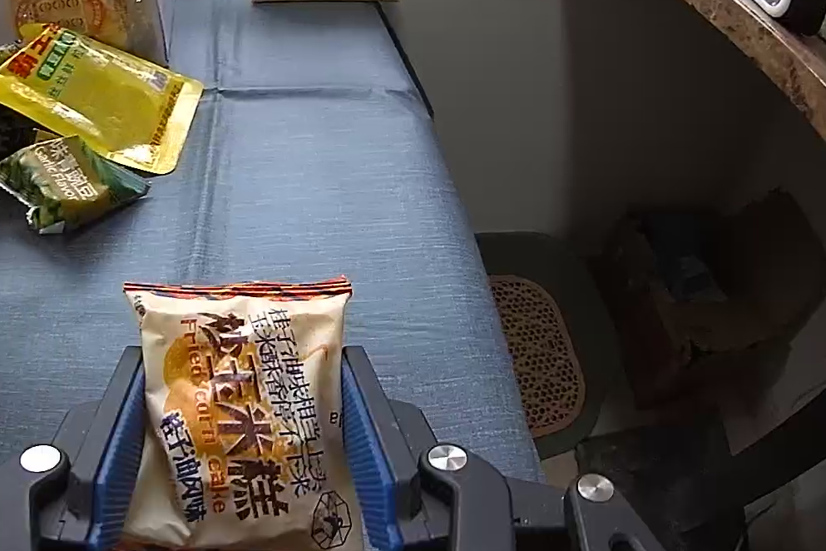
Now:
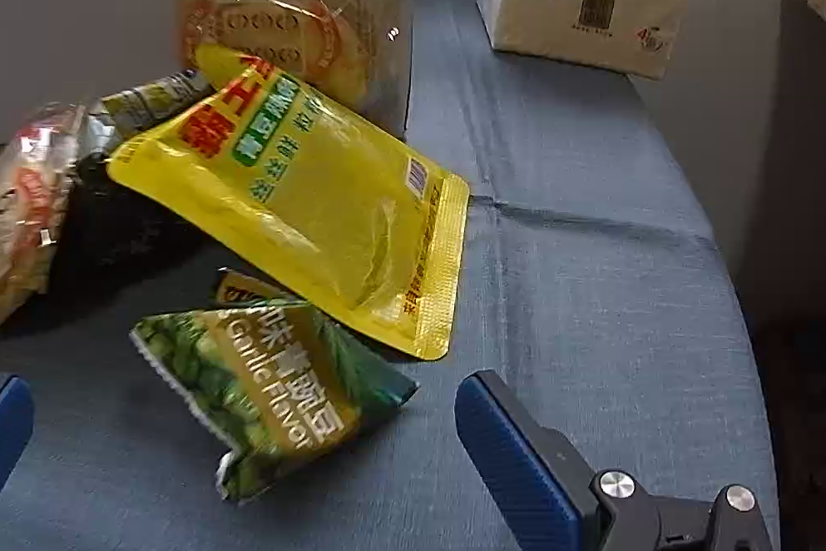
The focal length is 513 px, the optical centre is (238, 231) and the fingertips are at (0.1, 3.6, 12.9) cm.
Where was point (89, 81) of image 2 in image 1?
out of view
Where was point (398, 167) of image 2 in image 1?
[143, 75]
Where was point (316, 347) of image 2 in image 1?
[80, 156]
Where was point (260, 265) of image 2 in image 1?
[54, 130]
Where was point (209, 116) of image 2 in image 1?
[23, 57]
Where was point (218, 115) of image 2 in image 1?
[28, 56]
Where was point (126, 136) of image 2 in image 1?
out of view
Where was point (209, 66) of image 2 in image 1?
[27, 34]
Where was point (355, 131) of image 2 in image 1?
[113, 57]
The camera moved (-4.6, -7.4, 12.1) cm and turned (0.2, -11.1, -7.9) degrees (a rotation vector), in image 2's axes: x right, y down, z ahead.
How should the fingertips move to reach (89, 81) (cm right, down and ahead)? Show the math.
In image 1: out of view, so can't triangulate
Depth: about 23.7 cm
Right of the camera: about -7.3 cm
Down from the camera: about -7.4 cm
From the fingertips = (right, down, depth) - fingertips = (-7.3, -7.4, 23.7) - (0.1, 3.6, 12.9) = (-7.4, -11.0, 10.8) cm
Between the fingers? no
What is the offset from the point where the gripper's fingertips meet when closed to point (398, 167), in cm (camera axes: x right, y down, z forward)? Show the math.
In image 1: (143, 75)
Lens distortion: too large to triangulate
Depth: about 18.5 cm
Right of the camera: about 6.0 cm
Down from the camera: about -2.4 cm
From the fingertips = (right, down, depth) - fingertips = (6.0, -2.4, 18.5) - (0.1, 3.6, 12.9) = (5.9, -6.0, 5.6) cm
Between the fingers? no
